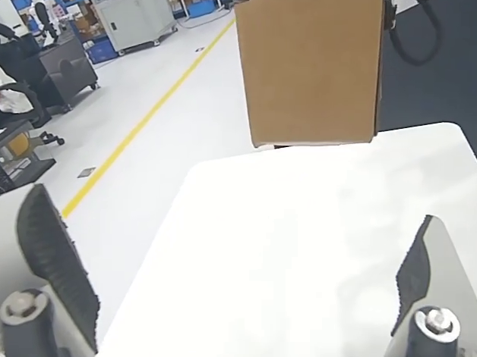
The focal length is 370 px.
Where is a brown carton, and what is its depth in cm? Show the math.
Pixel: (311, 57)
Endpoints: (241, 61), (380, 50)
Size in pixels = sqrt((380 - 241)**2 + (61 - 50)**2) = 139 px
Physical size ~ 7.7 cm
Distance from the camera = focal length * physical size / size in pixels = 370 * 7.7 / 139 = 20.5 cm
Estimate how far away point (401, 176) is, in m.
0.641
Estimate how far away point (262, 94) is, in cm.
21.9
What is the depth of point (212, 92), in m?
3.276
